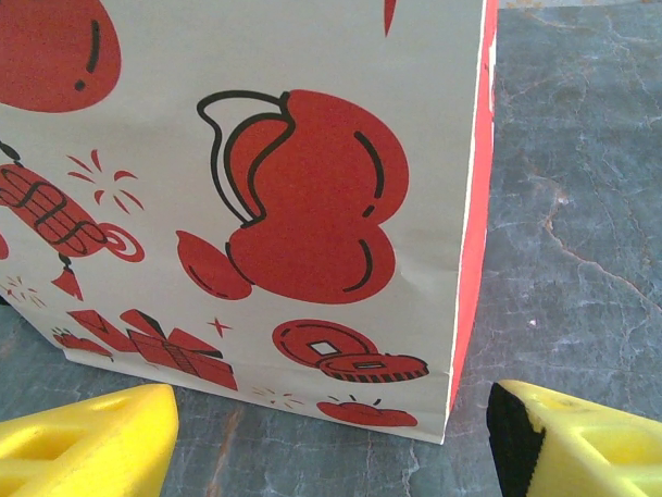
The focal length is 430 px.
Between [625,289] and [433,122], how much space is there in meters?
0.198

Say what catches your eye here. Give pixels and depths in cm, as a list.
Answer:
- paper bag [260,202]: 10.0 cm
- tabletop [586,202]: 26.4 cm

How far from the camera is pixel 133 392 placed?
0.279 ft

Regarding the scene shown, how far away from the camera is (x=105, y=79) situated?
8.4 cm

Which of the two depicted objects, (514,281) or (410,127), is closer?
(410,127)

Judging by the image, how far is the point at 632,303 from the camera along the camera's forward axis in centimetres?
21.2

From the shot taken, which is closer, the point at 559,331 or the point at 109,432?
the point at 109,432

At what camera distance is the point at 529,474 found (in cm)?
7.6

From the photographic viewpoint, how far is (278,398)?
19.0 centimetres

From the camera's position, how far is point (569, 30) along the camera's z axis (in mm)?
433

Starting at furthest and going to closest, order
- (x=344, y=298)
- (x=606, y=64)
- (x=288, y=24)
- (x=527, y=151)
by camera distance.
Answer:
(x=606, y=64) → (x=527, y=151) → (x=344, y=298) → (x=288, y=24)

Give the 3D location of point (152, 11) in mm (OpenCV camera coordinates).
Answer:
(-30, -40, 71)

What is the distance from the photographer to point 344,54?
7.0 centimetres

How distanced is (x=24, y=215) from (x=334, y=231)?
4.08 inches

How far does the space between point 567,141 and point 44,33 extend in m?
0.323

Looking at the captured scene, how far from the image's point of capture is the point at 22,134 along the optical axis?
0.105 metres

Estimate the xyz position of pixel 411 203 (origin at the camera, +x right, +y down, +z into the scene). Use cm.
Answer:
(1.7, -0.9, 8.9)

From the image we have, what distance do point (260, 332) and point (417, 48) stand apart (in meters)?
0.106
